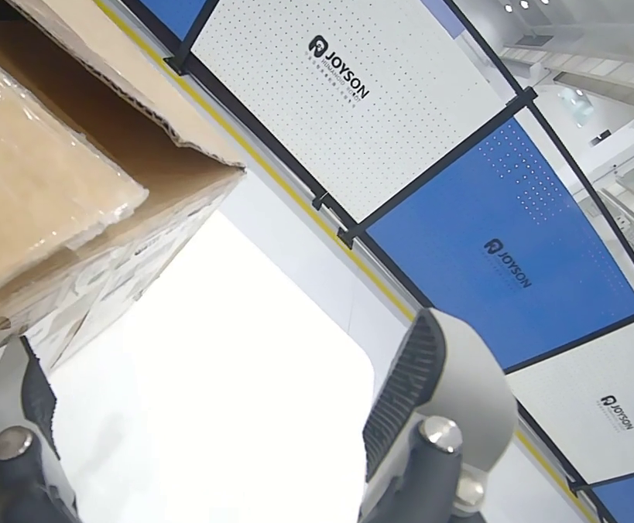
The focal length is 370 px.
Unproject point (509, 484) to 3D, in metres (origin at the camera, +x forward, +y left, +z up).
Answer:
(2.344, -1.147, -1.343)

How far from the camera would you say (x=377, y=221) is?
8.355 ft

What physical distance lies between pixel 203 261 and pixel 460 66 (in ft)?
6.850

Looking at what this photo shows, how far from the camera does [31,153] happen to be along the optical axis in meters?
0.087

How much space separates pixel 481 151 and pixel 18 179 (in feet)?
7.979

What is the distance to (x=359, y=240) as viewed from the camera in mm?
2634

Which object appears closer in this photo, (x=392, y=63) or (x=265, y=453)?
(x=265, y=453)

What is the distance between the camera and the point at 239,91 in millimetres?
2241

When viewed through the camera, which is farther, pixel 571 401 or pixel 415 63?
pixel 571 401

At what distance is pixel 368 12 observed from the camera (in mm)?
1986

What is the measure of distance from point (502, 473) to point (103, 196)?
9.334ft

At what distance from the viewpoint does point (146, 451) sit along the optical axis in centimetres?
24.2

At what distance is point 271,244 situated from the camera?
1.807 metres

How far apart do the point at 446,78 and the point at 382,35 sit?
0.388 meters

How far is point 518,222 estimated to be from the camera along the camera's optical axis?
7.927 ft

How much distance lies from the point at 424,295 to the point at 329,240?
86.5cm

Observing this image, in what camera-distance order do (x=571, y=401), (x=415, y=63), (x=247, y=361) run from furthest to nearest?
(x=571, y=401), (x=415, y=63), (x=247, y=361)

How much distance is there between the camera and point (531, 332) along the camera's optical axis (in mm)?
2743

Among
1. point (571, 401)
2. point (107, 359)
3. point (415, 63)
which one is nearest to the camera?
point (107, 359)

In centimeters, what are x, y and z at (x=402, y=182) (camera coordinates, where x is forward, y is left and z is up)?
(240.4, -48.9, 44.3)

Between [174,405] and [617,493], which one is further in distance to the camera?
[617,493]

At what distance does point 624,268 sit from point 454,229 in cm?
95.8

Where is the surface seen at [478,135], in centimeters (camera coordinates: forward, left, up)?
(221.9, -83.4, 64.6)
